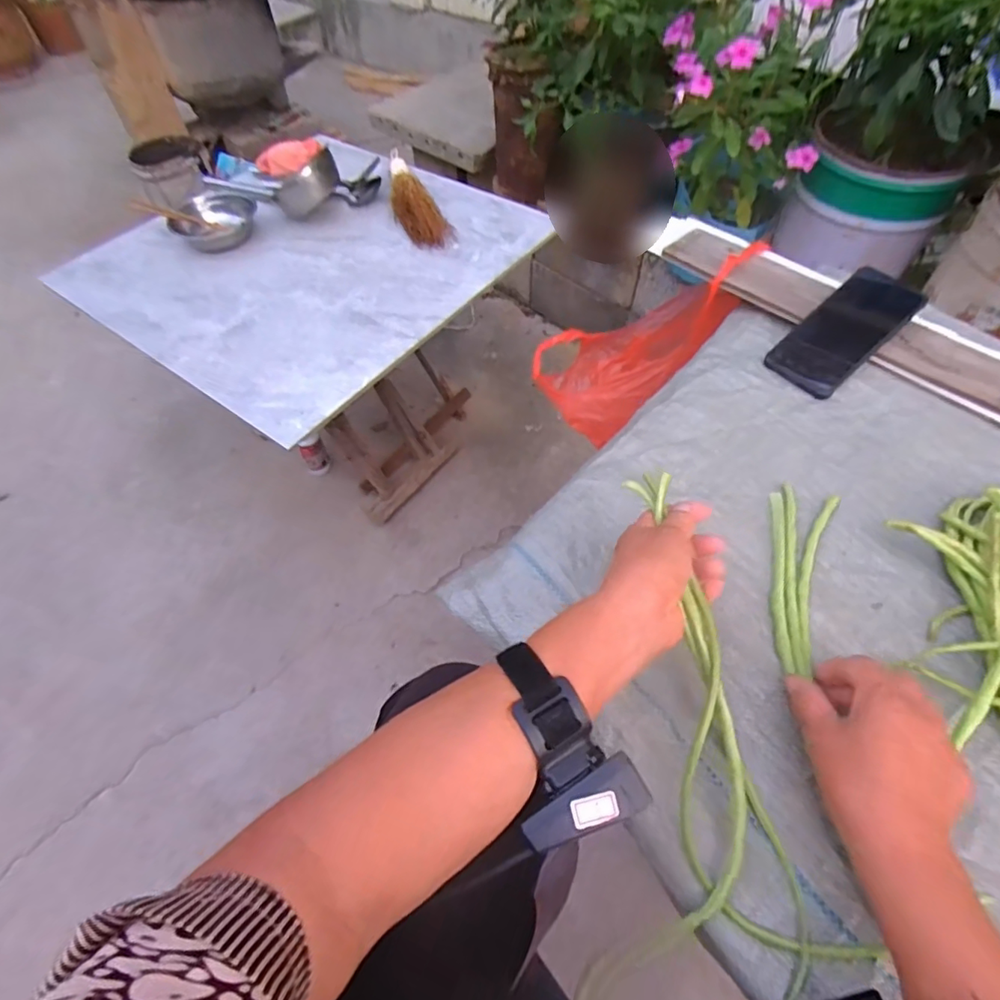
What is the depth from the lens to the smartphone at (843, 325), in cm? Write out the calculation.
Opposite edges: (790, 383), (898, 281)
Physical size across the view ≈ 16.1 cm
Size in the image = √((898 − 790)² + (383 − 281)²) = 149 px
Focal length ≈ 540 px
Distance from the camera = focal length × physical size / size in the image = 540 × 16.1 / 149 = 58.3 cm
